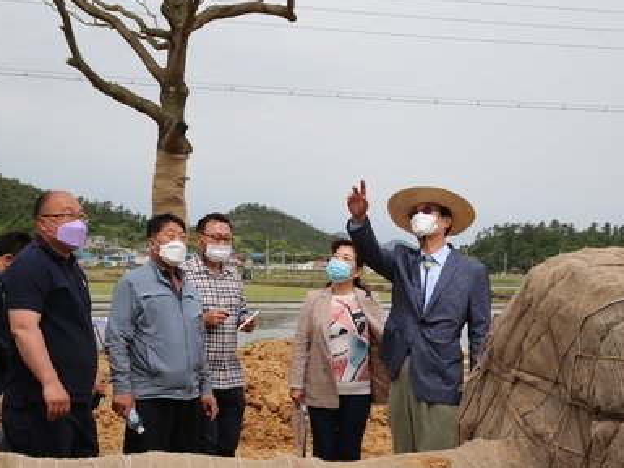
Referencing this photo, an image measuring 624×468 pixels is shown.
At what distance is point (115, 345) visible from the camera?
4.76 meters

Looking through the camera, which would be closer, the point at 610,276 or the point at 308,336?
the point at 610,276

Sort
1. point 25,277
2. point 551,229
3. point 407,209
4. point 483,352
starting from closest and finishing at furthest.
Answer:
point 483,352, point 25,277, point 407,209, point 551,229

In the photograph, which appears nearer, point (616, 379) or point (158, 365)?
point (616, 379)

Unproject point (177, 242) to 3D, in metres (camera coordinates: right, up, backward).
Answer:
(-0.73, -0.04, -4.99)

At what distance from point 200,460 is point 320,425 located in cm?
269

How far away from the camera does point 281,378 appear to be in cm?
897

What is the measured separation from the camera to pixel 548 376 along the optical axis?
9.97 feet

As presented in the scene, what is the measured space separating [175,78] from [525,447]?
6.85 m

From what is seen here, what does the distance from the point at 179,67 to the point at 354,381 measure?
4.75 metres

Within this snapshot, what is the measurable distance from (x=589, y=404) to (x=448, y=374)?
1896mm

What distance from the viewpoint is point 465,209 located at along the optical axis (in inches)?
197

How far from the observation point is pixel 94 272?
36.5 m

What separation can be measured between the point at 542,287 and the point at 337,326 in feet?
7.87

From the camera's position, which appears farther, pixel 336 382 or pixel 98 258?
pixel 98 258

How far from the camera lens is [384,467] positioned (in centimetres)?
285

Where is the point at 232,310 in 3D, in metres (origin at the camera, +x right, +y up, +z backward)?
(-0.49, -0.47, -5.67)

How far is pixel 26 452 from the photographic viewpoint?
166 inches

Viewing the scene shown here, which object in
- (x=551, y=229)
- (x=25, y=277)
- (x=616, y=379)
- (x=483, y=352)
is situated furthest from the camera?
(x=551, y=229)

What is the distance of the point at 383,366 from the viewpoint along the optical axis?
213 inches

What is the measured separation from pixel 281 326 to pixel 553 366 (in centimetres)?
1616

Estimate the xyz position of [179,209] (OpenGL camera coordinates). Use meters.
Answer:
(-1.28, 0.23, -8.89)

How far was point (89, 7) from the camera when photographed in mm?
9649
